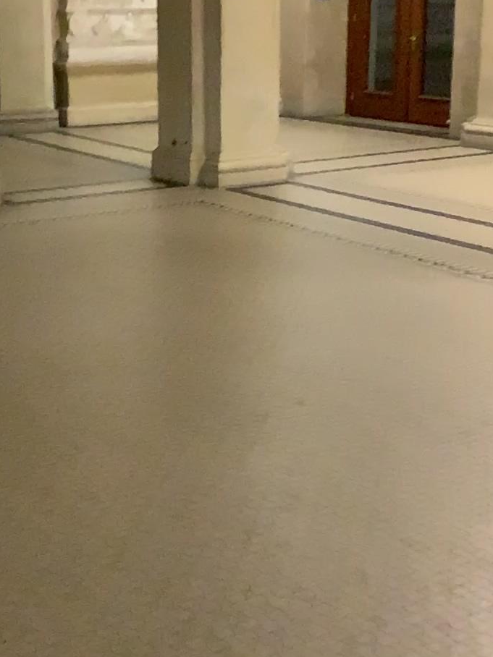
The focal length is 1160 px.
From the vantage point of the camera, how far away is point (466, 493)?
11.9ft

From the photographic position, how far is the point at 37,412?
4.22 metres

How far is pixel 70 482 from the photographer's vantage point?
3.63 m

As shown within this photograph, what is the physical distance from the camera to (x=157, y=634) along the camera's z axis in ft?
9.23

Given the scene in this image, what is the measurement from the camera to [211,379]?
15.0ft

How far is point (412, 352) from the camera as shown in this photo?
16.2 ft

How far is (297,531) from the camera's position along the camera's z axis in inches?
132
